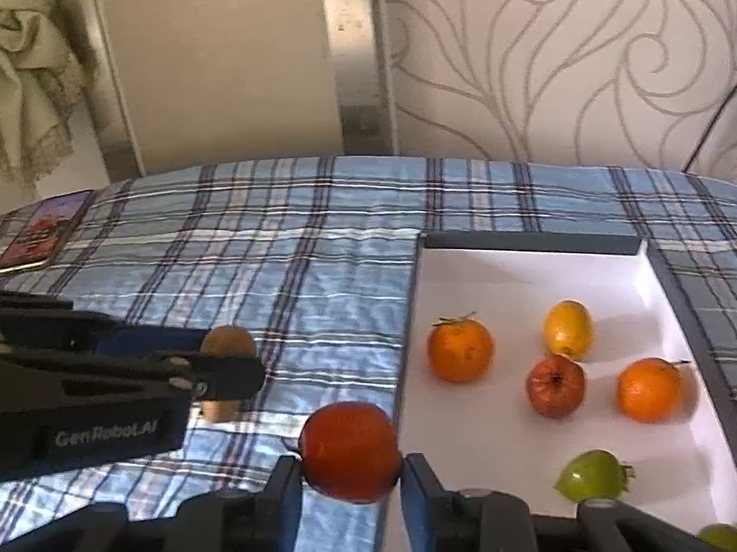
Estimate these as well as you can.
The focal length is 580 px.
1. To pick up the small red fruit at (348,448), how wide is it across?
approximately 2.4 centimeters
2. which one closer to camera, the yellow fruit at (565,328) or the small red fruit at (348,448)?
the small red fruit
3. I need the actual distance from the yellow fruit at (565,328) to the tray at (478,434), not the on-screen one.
approximately 8.5 centimeters
